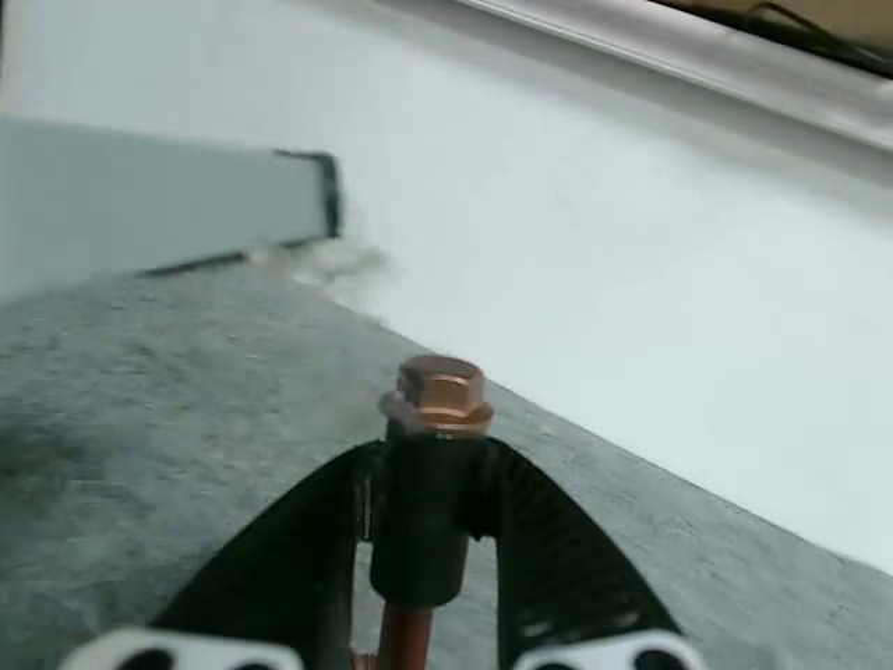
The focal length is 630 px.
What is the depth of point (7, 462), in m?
0.250
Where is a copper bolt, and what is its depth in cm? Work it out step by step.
Location: (438, 397)
Opposite edges: (434, 429), (441, 356)
Apparent size = sqrt((441 - 434)^2 + (429 - 356)^2) = 73 px
Real size ≈ 1.4 cm
Depth = focal length * real size / apparent size = 630 * 1.4 / 73 = 12.1 cm
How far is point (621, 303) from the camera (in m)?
0.422
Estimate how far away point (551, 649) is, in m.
0.077
